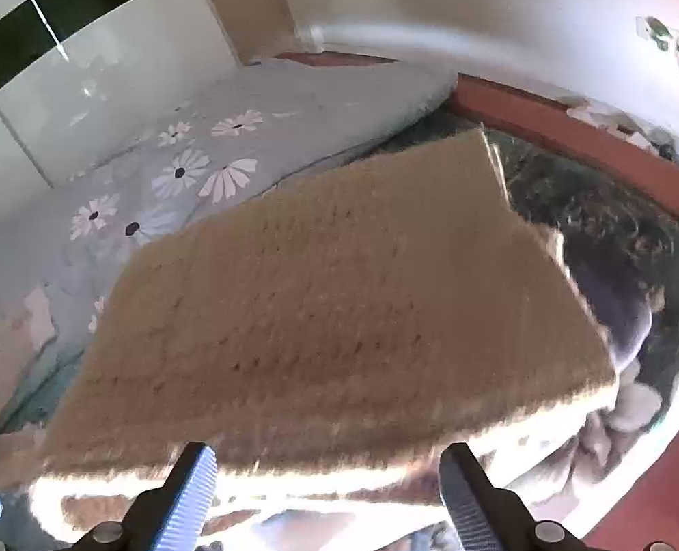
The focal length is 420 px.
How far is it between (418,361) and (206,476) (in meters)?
0.09

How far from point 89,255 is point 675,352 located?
3.170ft

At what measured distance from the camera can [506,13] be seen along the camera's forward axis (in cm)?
121.3

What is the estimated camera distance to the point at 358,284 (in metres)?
0.19

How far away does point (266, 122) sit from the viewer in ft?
2.92

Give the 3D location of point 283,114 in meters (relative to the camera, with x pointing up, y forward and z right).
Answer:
(0.365, 0.889, -0.122)

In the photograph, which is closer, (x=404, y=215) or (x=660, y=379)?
(x=404, y=215)

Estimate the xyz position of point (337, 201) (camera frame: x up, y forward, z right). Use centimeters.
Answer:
(4.1, 23.1, -0.1)

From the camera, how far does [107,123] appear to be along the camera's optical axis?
1504mm

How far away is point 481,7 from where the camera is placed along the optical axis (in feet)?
4.13

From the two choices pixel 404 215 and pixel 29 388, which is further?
pixel 29 388

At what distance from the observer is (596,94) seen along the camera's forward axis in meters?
1.20

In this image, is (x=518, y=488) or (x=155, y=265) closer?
(x=155, y=265)

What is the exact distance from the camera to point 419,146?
24.4 cm

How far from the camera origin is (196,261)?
23.0 centimetres

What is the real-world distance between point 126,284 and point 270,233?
0.318 ft

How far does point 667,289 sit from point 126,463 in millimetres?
536
